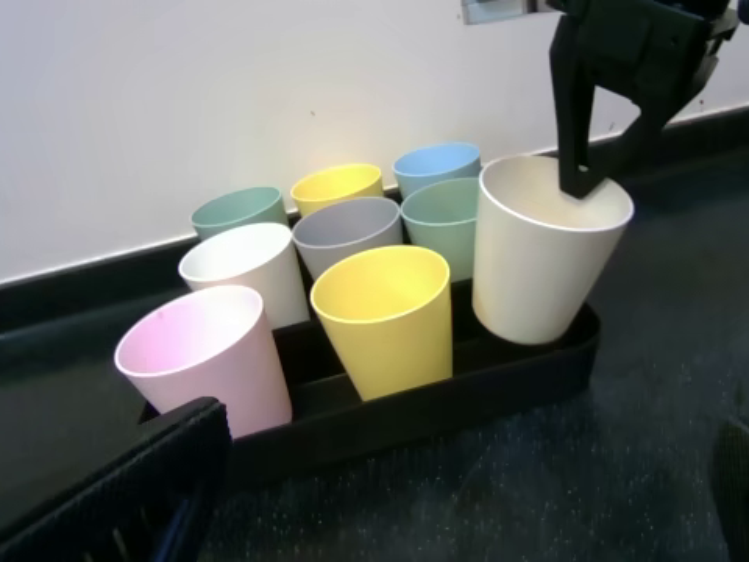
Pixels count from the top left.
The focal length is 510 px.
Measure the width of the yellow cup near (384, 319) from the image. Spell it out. seven centimetres
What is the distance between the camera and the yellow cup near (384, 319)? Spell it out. twenty-four centimetres
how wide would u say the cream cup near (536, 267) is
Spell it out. seven centimetres
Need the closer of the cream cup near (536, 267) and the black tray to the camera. the cream cup
